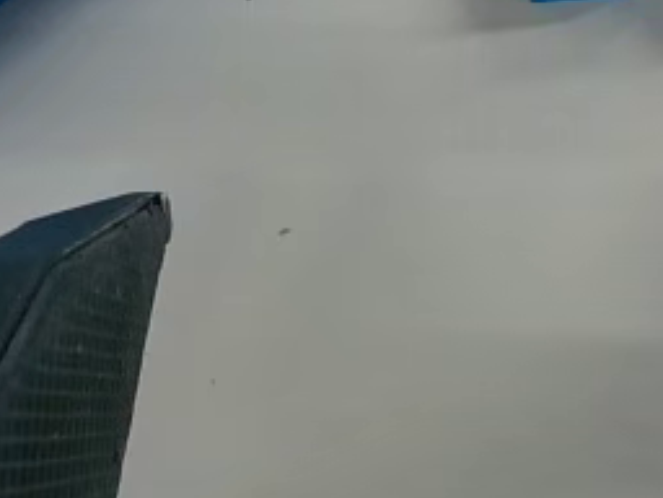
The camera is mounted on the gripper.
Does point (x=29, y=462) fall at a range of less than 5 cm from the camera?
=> No.
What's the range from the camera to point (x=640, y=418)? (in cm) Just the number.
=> 12.7
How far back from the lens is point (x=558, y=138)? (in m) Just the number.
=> 0.169
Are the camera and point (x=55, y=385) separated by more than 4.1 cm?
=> Yes.
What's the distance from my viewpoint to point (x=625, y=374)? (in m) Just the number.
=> 0.131
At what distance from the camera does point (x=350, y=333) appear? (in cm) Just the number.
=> 14.2
